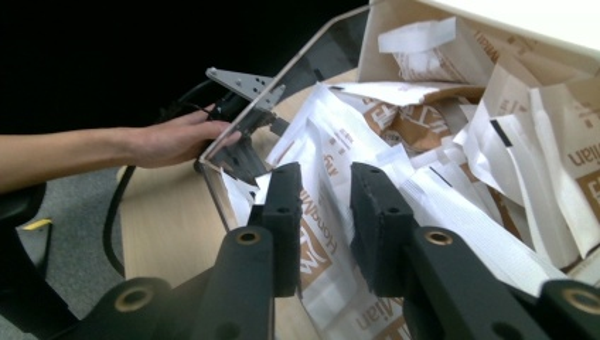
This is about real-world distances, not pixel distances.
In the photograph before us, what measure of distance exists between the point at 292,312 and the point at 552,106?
0.859 ft

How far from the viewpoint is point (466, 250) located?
0.07m

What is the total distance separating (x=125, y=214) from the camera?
0.41m

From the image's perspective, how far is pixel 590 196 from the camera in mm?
90

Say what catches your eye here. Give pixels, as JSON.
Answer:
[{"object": "white-and-brown sachet", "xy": [321, 234]}]

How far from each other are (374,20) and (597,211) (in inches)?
4.65

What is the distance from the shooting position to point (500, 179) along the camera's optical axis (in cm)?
9.7

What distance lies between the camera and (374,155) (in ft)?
0.35

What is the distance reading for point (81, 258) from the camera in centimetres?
123.1

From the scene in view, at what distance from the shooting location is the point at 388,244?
7.6 centimetres

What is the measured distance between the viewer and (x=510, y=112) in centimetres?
10.1

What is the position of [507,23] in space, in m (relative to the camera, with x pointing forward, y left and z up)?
(0.099, -0.067, 0.047)

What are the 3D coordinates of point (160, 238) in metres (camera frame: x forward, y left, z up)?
(0.377, 0.171, -0.085)

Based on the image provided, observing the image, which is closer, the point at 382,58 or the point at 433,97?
the point at 433,97

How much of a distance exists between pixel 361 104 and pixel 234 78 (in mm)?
237

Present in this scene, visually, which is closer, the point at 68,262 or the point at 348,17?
the point at 348,17

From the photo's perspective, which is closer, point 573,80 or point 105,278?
point 573,80
